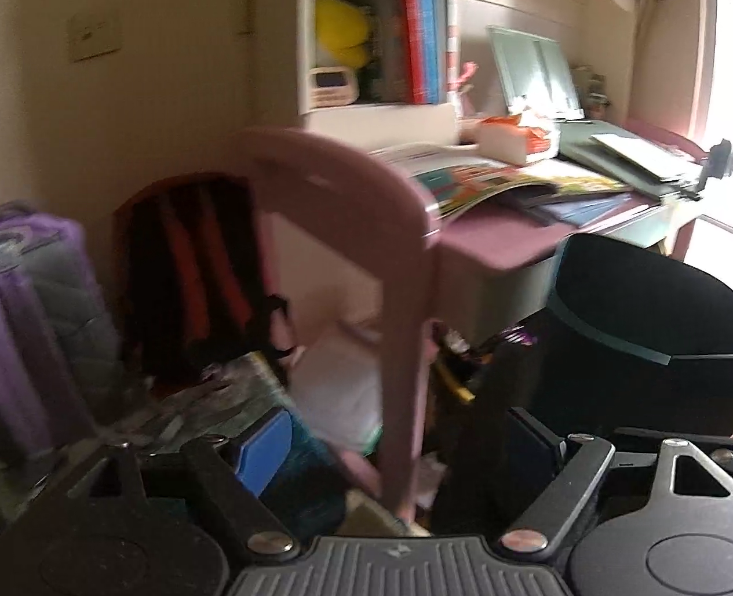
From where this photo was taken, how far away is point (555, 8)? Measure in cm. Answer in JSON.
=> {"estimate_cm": 99.1}
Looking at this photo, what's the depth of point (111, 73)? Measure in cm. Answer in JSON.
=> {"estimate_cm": 56.4}
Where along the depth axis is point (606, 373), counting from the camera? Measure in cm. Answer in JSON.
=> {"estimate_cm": 27.7}
